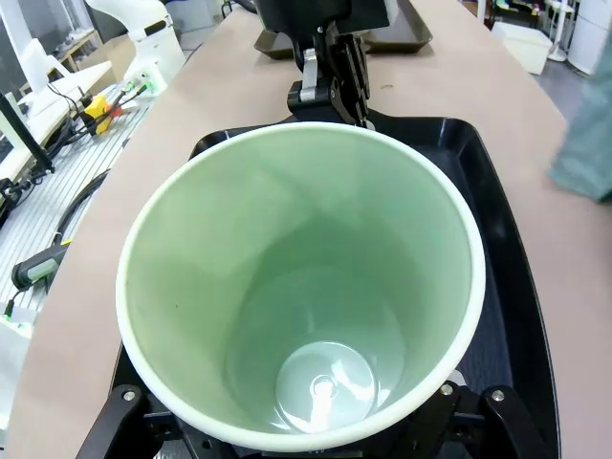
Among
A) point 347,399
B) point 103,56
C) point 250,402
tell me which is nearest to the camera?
point 250,402

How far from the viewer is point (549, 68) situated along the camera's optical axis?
2.124 meters

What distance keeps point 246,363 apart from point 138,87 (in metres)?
0.873

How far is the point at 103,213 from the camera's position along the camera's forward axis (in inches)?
13.64

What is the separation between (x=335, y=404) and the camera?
0.543 ft

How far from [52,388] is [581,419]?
1.380ft

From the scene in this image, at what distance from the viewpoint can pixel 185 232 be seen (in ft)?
0.366

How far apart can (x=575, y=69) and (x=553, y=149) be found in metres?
3.029

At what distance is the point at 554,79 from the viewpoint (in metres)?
2.008

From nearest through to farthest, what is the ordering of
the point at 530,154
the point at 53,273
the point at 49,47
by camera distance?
the point at 530,154
the point at 53,273
the point at 49,47

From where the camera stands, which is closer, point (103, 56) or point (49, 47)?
point (103, 56)

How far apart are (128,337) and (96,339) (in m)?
0.236

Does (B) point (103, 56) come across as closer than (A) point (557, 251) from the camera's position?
No

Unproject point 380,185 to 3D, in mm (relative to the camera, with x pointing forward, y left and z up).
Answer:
(116, -24, 18)

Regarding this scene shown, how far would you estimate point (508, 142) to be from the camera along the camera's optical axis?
33.0cm

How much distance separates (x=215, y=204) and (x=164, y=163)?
1.005ft

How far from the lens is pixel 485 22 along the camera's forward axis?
91.62 inches

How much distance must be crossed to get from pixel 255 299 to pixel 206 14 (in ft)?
13.899

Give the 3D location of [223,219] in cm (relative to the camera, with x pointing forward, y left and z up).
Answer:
(12.3, 3.2, 0.7)

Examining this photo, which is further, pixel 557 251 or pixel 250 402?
pixel 557 251

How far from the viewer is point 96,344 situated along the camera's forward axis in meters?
0.249

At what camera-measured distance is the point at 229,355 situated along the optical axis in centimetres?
13.9

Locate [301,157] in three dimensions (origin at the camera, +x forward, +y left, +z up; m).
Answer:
(0.120, 0.003, 0.028)
